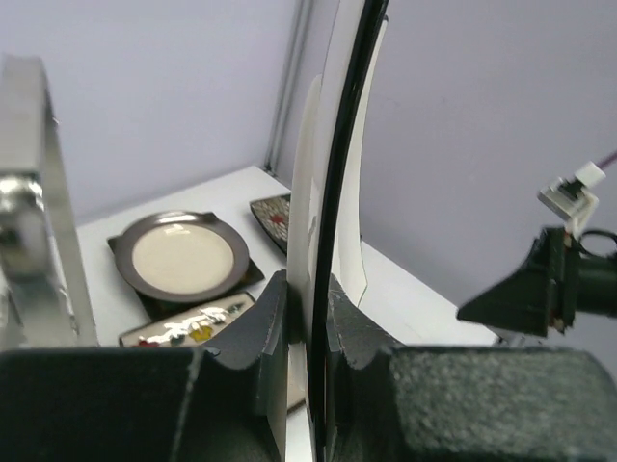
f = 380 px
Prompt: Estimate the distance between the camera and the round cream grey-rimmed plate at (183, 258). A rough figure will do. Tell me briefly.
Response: It's roughly 67 cm from the lens.

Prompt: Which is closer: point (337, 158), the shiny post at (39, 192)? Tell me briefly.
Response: Point (337, 158), by the look of it.

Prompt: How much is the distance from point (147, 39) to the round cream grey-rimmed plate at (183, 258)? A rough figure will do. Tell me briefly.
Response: ~37 cm

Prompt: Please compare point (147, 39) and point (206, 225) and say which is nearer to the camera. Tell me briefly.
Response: Pretty sure it's point (147, 39).

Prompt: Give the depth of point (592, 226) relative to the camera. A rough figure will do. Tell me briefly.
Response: 63 cm or so.

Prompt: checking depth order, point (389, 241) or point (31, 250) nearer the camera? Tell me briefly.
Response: Going with point (31, 250).

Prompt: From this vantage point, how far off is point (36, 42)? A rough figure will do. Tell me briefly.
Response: Its depth is about 50 cm.

